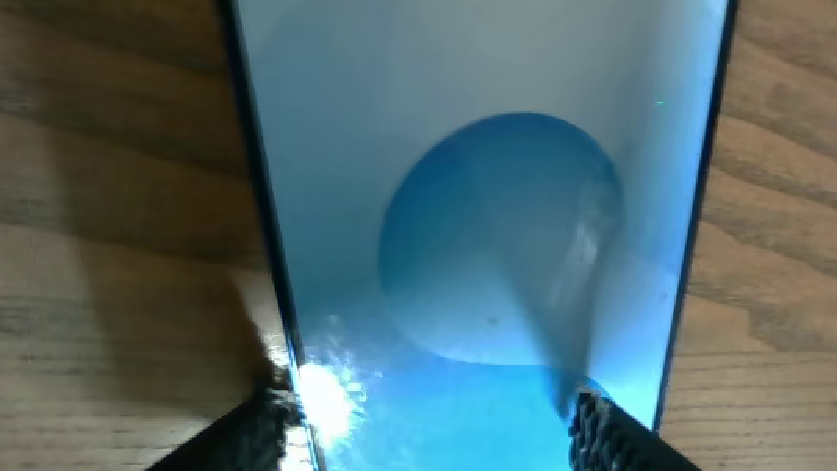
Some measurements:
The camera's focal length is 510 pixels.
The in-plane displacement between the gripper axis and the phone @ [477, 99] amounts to 0 inches right and 2 inches up.
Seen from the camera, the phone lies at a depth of 3 inches.
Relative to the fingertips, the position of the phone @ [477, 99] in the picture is higher.
